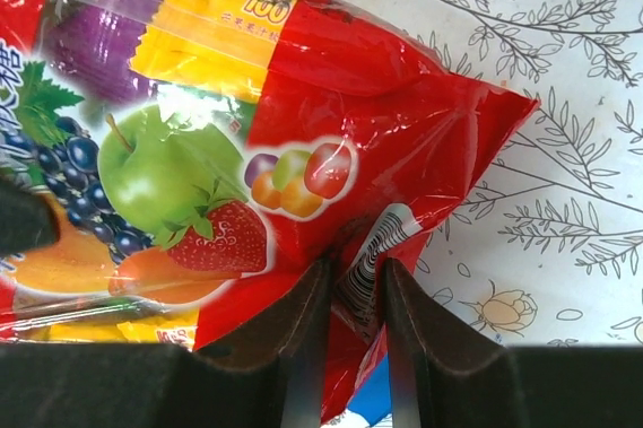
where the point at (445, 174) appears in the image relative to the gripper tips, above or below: Above.
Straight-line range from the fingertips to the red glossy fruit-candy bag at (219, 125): 69 mm.
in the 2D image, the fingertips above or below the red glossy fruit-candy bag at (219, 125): Below.
